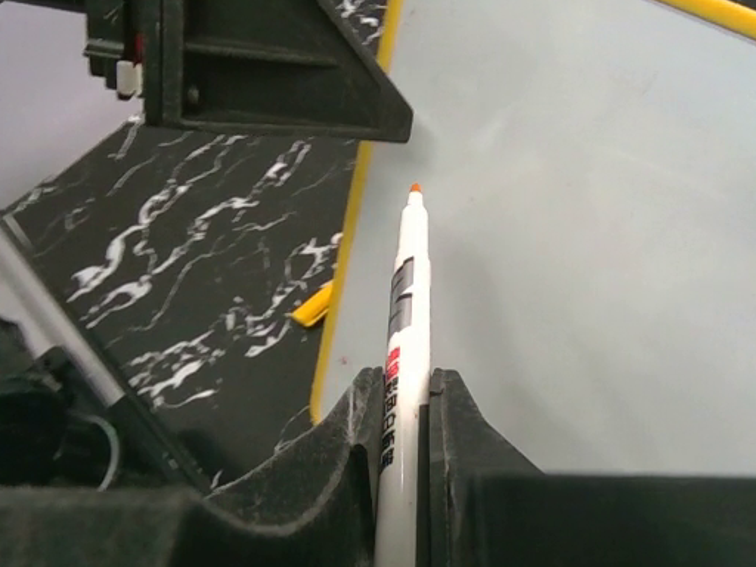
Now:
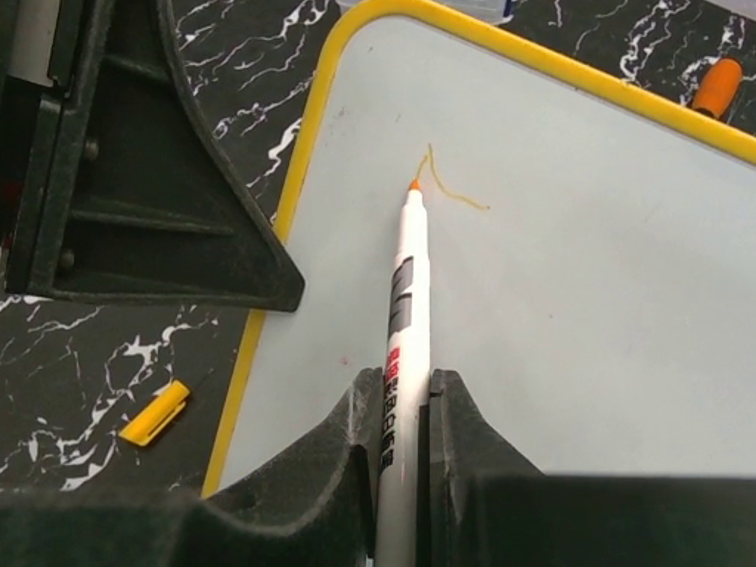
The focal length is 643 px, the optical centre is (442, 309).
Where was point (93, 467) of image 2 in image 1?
[271, 339]
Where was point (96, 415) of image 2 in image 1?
[277, 299]
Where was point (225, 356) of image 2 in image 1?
hidden
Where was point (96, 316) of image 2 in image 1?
[284, 221]
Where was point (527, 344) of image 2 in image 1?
[586, 226]
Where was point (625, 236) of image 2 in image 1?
[670, 124]
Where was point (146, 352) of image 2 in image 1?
[318, 252]
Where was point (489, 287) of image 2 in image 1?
[557, 174]
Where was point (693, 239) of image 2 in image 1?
[729, 125]
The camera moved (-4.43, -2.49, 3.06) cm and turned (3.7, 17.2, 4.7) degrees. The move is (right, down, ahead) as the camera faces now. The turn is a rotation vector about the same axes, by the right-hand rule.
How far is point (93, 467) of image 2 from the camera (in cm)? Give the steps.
In image 1: (271, 339)
Lens distortion: small
Without the rotation = (271, 339) rotated by (-3.7, -17.2, -4.7) degrees = (43, 413)
Shift in y = 413 - 467 = -54 px
Pixels from centre = 413 - 309 = 104 px
Depth = (focal length * move down - pixels from centre * move ahead) / shift = (643 * (-2.49) - 104 * 3.06) / (-54) = (-1601.07 - 318.24) / (-54) = -1919.31 / (-54) = 35.5 cm
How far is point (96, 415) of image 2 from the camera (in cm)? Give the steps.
In image 1: (277, 299)
Lens distortion: small
Without the rotation = (277, 299) rotated by (-3.7, -17.2, -4.7) degrees = (48, 366)
Shift in y = 366 - 415 = -49 px
Pixels from centre = 366 - 309 = 57 px
Depth = (focal length * move down - pixels from centre * move ahead) / shift = (643 * (-2.49) - 57 * 3.06) / (-49) = (-1601.07 - 174.42) / (-49) = -1775.49 / (-49) = 36.2 cm
